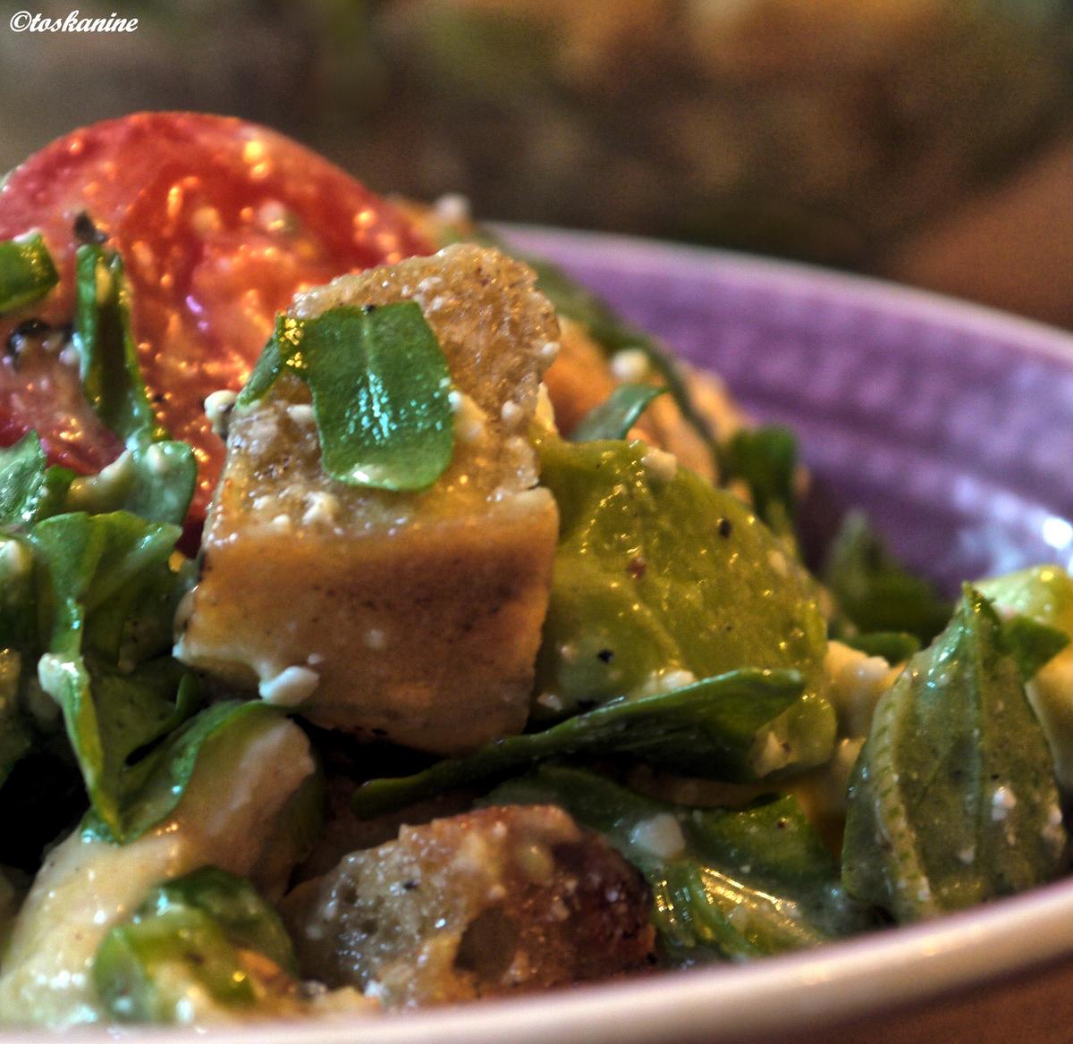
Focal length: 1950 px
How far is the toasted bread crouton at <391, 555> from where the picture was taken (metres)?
0.107 metres
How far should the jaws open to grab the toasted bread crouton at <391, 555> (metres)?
0.019 metres
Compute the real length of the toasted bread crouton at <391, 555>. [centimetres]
2.8 centimetres
